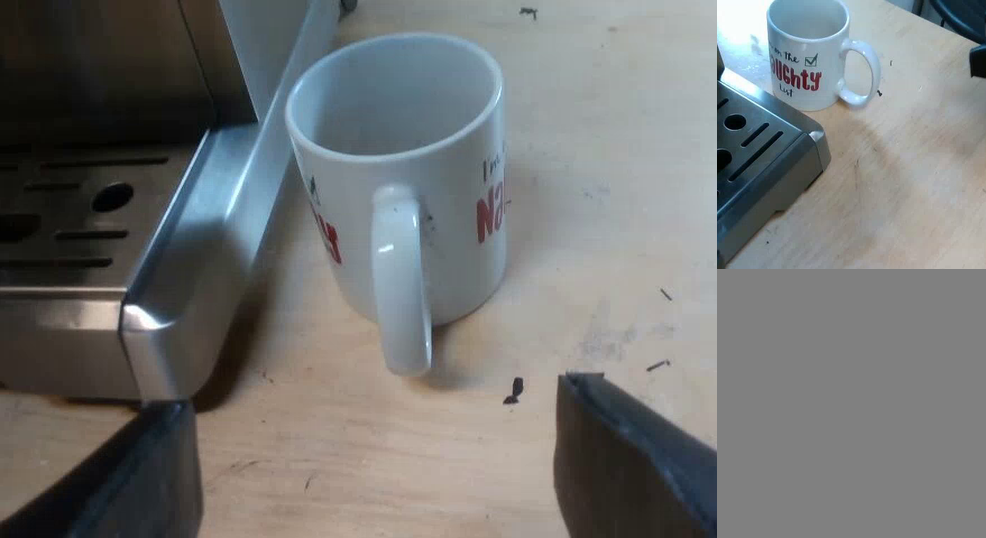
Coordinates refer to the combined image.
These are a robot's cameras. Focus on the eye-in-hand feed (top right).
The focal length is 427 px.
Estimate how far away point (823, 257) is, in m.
0.372
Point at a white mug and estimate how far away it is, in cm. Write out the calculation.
Pixel: (809, 54)
Endpoints: (769, 57), (872, 49)
Size in pixels = sqrt((872 - 769)**2 + (57 - 49)**2) = 103 px
True size ~ 10.4 cm
Depth = focal length * true size / size in pixels = 427 * 10.4 / 103 = 43.1 cm
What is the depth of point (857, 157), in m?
0.438
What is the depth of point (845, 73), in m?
0.510
